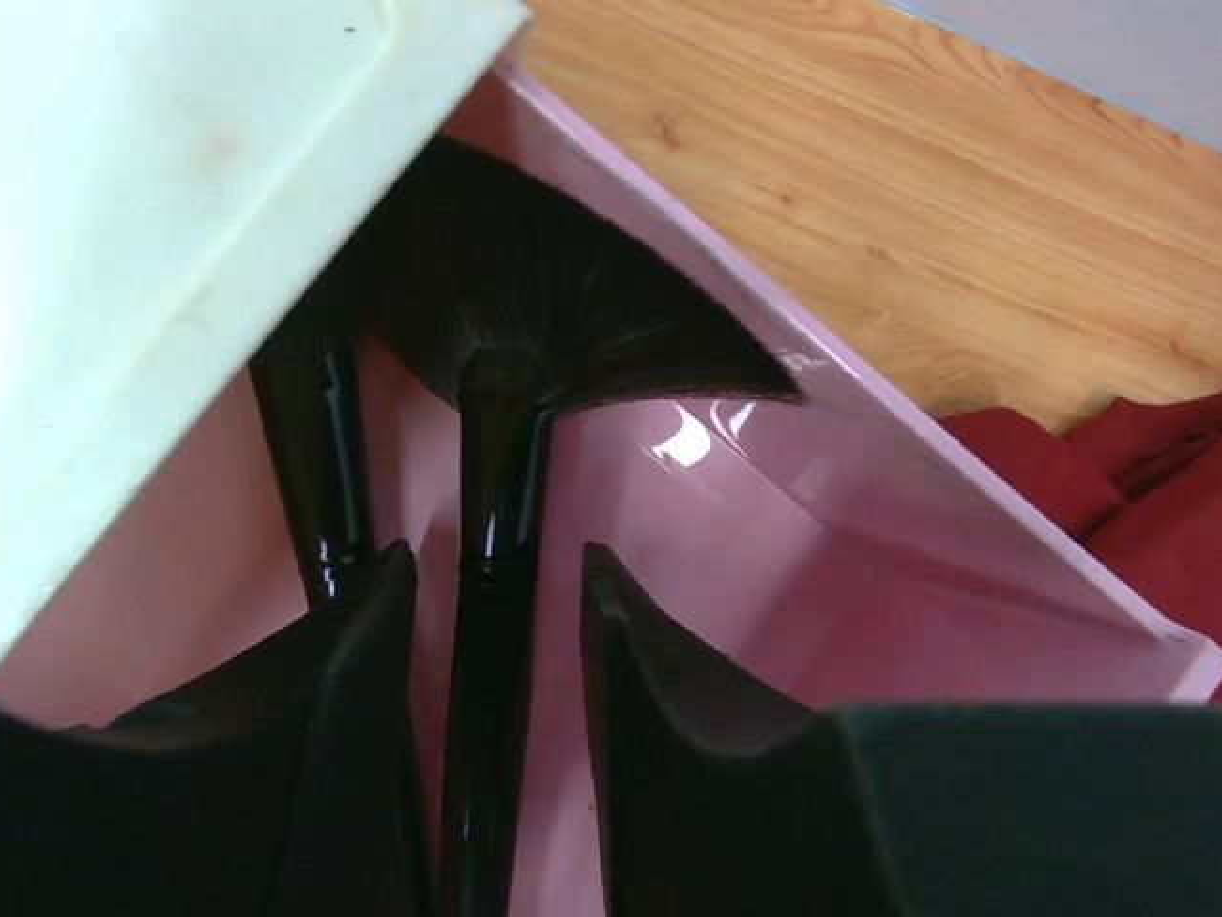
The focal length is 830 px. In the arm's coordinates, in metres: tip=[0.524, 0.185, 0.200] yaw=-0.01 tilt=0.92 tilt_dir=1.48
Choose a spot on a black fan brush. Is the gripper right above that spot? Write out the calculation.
Black fan brush: at (539, 316)
Going straight down, the gripper lands at: (501, 561)
Error right in the picture ≈ 0.005 m
Error up in the picture ≈ 0.041 m
Picture right, in the arm's axes = (cos(yaw), sin(yaw)) = (cos(-0.01), sin(-0.01)) = (1.000, -0.010)
Picture up, in the arm's axes = (-sin(yaw), cos(yaw)) = (0.010, 1.000)
Move = error right * picture right + error up * picture up = 0.005 * (1.000, -0.010) + 0.041 * (0.010, 1.000) = (0.005, 0.041) m
Target = tip + move = (0.524, 0.185) + (0.005, 0.041) = (0.529, 0.226) m
Distance to move = sqrt(0.005^2 + 0.041^2) = 0.041 m
Lined up (within 0.02 m)? 0.041 >= 0.02, so no
